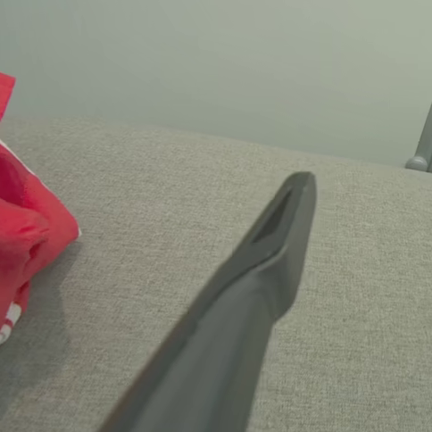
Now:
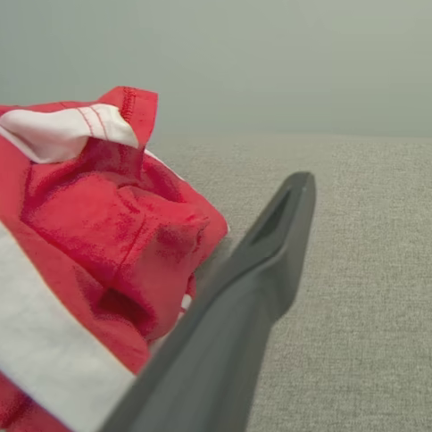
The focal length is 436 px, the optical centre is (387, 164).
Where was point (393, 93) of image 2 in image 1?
[300, 99]
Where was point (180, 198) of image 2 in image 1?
[23, 199]
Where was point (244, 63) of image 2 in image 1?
[143, 41]
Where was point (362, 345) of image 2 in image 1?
hidden
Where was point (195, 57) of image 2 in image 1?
[86, 24]
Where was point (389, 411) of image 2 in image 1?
out of view
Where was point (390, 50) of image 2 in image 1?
[303, 57]
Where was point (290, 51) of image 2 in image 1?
[197, 38]
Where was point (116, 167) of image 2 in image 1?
out of view
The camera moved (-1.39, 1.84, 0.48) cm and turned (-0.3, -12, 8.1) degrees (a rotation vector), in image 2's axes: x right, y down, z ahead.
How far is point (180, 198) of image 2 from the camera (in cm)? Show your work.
Same point in image 1: (23, 199)
Lens distortion: too large to triangulate
Estimated depth ≈ 26.4 cm
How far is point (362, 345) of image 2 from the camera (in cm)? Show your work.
Same point in image 1: hidden, so can't triangulate
Estimated depth ≈ 22.7 cm
